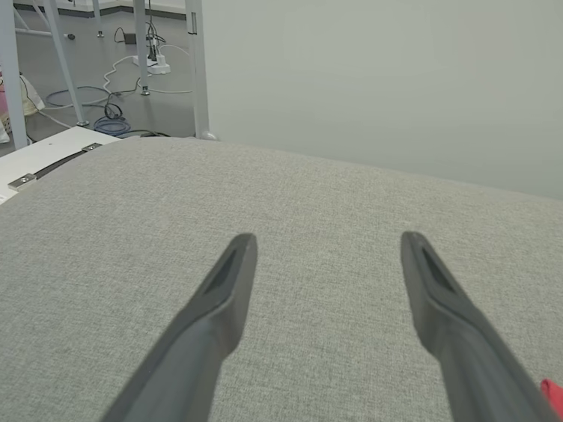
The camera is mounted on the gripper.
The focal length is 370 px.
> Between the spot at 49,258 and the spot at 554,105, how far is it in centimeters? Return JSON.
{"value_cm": 68.2}
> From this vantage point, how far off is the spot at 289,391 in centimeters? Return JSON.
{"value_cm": 20.1}
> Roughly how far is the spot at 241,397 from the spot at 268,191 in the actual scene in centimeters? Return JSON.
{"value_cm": 20.6}
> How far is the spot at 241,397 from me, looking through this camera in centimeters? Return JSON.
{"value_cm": 19.8}
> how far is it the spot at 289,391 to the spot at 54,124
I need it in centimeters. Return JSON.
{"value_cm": 141.5}
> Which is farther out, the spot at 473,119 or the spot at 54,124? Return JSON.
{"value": "spot at 54,124"}
